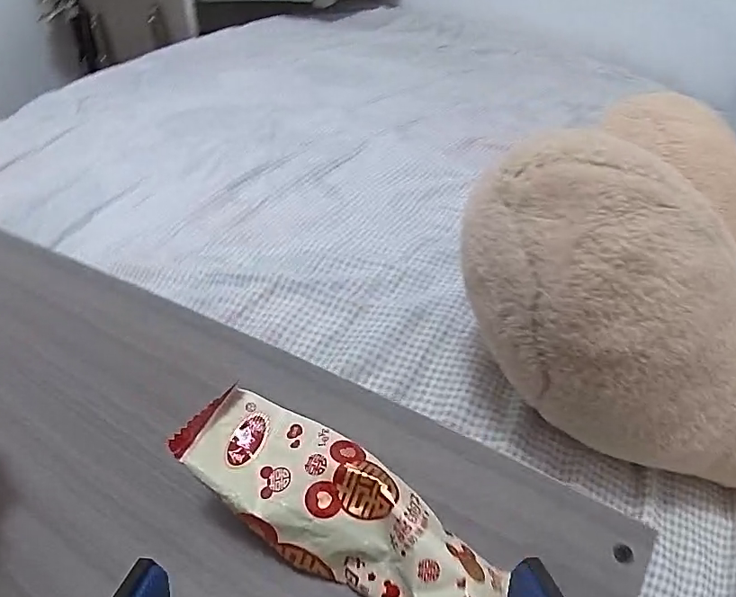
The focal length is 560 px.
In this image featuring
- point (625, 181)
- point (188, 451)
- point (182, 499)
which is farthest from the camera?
point (625, 181)

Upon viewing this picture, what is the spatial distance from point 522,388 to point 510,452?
0.050 metres

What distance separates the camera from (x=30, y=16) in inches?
57.78

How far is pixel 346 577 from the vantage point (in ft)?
0.531

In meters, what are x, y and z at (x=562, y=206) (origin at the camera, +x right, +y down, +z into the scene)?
(0.092, -0.048, 0.254)

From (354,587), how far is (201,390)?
0.111m

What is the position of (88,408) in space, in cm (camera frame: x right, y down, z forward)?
(-12.4, 4.4, 22.0)

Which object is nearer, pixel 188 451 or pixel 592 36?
pixel 188 451

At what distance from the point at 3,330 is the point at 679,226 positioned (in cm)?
35.6

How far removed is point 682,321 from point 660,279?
0.024 meters

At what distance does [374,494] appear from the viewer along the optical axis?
0.158 metres

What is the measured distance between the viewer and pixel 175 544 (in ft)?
0.562

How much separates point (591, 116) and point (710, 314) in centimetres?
78.9

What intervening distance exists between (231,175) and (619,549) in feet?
1.813

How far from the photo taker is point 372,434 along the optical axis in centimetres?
21.4

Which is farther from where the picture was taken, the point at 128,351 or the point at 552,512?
the point at 128,351

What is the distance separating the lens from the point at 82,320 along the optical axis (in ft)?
0.874

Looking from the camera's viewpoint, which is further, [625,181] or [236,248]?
[236,248]

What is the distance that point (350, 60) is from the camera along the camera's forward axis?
1.044 meters

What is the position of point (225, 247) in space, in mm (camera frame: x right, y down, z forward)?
(-128, -50, 494)

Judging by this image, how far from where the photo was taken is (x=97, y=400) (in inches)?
8.81

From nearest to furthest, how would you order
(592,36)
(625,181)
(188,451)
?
(188,451) < (625,181) < (592,36)

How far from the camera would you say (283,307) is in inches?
16.76
